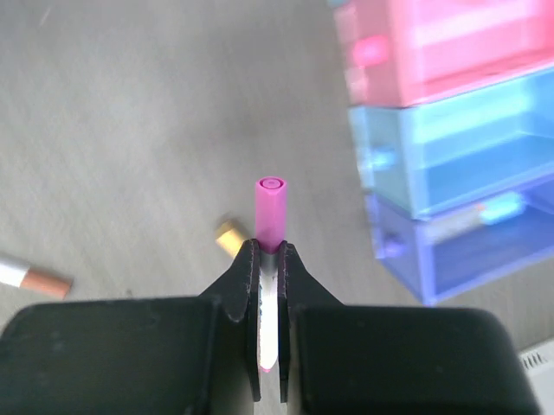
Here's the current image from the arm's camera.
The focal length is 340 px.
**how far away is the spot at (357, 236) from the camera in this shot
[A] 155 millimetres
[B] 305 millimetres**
B

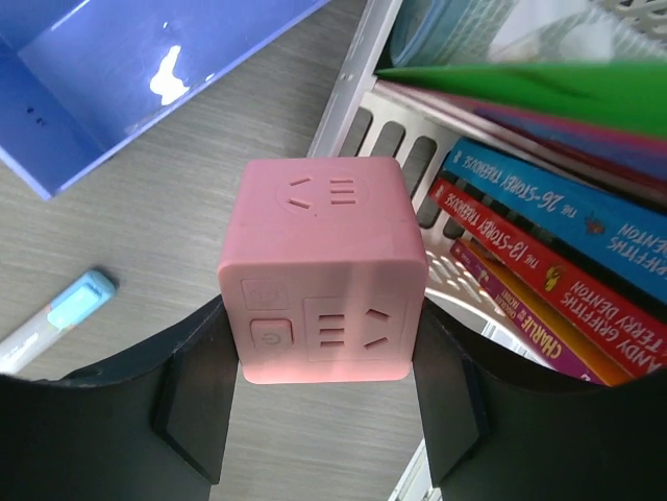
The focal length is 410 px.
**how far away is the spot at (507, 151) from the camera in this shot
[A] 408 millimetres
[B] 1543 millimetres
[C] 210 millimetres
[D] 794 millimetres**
C

